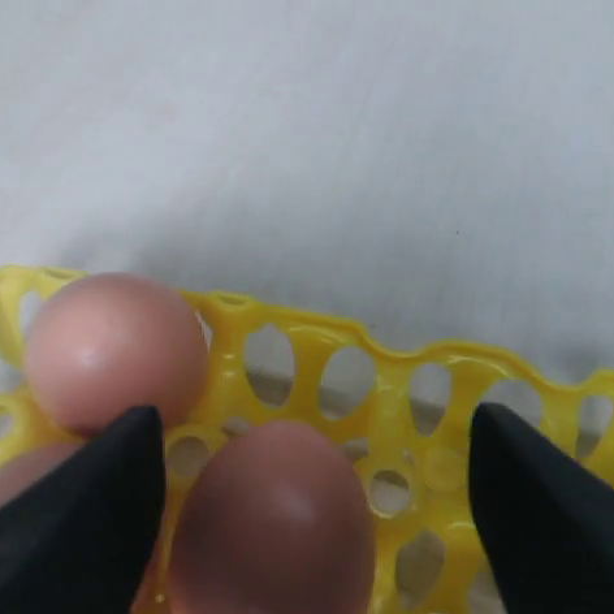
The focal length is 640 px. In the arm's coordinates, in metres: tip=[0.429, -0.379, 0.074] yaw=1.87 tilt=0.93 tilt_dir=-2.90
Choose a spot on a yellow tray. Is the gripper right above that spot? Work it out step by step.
Yellow tray: at (402, 458)
Going straight down, the gripper lands at: (317, 453)
Gap right in the image ≈ 0.028 m
Gap up in the image ≈ 0.016 m
Image right, in the arm's axes = (cos(yaw), sin(yaw)) = (cos(1.87), sin(1.87)) = (-0.295, 0.956)
Image up, in the arm's axes = (-sin(yaw), cos(yaw)) = (-0.956, -0.295)
Move = gap right × image right + gap up × image up = 0.028 × (-0.295, 0.956) + 0.016 × (-0.956, -0.295) = (-0.024, 0.022) m
Goal = tip + move = (0.429, -0.379) + (-0.024, 0.022) = (0.405, -0.357) m
Distance to move = √((-0.024)² + 0.022²) = 0.033 m
Lined up (within 0.02 m)? 0.033 ≥ 0.02, so no
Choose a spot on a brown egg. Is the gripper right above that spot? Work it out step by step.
Brown egg: at (116, 341)
Going straight down, the gripper lands at: (317, 453)
Gap right in the image ≈ -0.044 m
Gap up in the image ≈ 0.028 m
Image right, in the arm's axes = (cos(yaw), sin(yaw)) = (cos(1.87), sin(1.87)) = (-0.295, 0.956)
Image up, in the arm's axes = (-sin(yaw), cos(yaw)) = (-0.956, -0.295)
Move = gap right × image right + gap up × image up = -0.044 × (-0.295, 0.956) + 0.028 × (-0.956, -0.295) = (-0.014, -0.050) m
Goal = tip + move = (0.429, -0.379) + (-0.014, -0.050) = (0.415, -0.429) m
Distance to move = √((-0.014)² + (-0.050)²) = 0.052 m
Lined up (within 0.02 m)? 0.052 ≥ 0.02, so no
